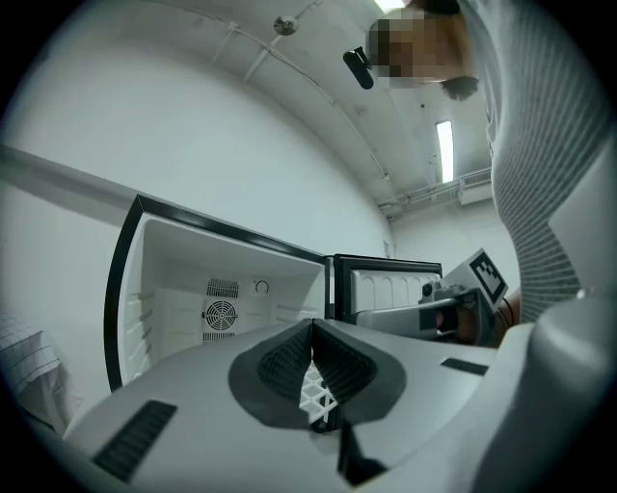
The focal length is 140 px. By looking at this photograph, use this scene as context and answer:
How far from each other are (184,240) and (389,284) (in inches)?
18.32

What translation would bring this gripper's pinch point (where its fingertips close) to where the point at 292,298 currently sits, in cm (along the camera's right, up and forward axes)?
(-5.6, -9.8, 29.9)

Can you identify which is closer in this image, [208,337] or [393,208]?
[208,337]

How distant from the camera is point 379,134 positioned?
69.93 inches

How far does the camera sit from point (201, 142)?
2.218 ft

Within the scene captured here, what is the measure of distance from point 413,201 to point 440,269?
333.8 cm

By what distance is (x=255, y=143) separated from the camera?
39.35 inches

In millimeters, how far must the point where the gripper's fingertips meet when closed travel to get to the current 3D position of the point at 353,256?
267

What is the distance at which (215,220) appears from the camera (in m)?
0.205

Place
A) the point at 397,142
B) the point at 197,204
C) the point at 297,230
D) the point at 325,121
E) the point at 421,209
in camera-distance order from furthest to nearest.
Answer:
the point at 421,209, the point at 397,142, the point at 325,121, the point at 297,230, the point at 197,204

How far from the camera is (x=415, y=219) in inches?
125.42

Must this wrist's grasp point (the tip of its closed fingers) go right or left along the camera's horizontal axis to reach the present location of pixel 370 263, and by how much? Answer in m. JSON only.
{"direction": "right", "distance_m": 0.152}

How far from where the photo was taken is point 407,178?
96.80 inches

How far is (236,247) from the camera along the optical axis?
23.6cm

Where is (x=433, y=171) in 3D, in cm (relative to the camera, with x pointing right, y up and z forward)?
(248.4, 149.4, 218.7)

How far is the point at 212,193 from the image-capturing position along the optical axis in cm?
71.8

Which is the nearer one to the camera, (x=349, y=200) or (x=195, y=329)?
(x=195, y=329)

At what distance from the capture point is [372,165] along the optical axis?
218.9cm

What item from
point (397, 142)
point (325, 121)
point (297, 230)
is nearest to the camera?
point (297, 230)

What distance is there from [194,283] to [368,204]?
9.616 ft

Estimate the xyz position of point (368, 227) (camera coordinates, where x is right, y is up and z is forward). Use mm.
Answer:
(1028, 322, 2383)

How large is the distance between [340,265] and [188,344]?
43.5cm

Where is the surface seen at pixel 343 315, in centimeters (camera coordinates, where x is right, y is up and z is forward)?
(7.7, -15.3, 29.8)

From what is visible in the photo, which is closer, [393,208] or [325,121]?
[325,121]

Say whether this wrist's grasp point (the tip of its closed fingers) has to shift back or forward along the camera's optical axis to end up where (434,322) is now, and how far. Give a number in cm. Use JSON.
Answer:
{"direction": "back", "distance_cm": 1.9}

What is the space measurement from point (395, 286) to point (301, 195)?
3.702ft

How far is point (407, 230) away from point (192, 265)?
4.127 meters
